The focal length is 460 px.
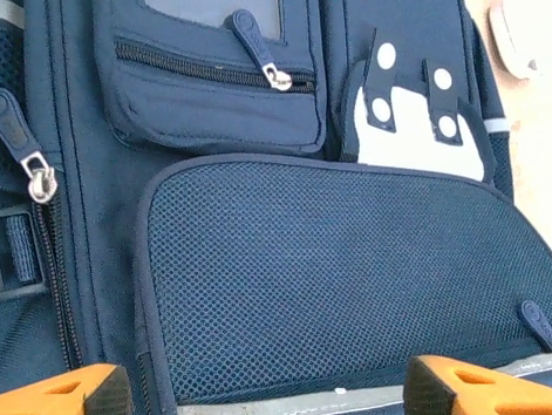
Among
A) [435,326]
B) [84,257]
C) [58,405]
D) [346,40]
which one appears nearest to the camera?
[58,405]

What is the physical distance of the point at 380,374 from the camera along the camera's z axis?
184mm

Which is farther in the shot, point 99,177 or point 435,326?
point 435,326

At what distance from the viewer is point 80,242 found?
163mm

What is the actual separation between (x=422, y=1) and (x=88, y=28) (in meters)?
0.224

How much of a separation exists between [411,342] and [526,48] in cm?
41.1

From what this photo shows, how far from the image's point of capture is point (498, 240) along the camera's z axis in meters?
0.258

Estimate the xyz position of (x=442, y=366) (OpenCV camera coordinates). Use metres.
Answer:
(0.031, 0.029, 0.084)

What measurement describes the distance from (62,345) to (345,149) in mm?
161

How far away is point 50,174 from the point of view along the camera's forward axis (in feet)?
0.535

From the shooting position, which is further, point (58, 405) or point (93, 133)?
point (93, 133)

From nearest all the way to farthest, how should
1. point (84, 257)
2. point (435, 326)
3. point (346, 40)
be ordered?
point (84, 257)
point (435, 326)
point (346, 40)

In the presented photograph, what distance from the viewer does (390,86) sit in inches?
10.85

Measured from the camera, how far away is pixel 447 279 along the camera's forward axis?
22.7 cm

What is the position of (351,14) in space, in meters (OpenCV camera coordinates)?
(0.042, -0.108, 0.259)

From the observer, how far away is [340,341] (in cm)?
18.3

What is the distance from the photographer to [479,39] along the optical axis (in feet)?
1.216

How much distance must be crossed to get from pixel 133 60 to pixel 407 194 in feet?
0.482

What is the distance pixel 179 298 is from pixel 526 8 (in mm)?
495

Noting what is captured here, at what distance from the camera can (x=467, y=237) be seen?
24.7 cm

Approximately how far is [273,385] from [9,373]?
3.82 inches

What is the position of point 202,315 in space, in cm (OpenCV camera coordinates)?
(-2.6, 3.9, 16.1)

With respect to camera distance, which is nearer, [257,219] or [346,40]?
[257,219]
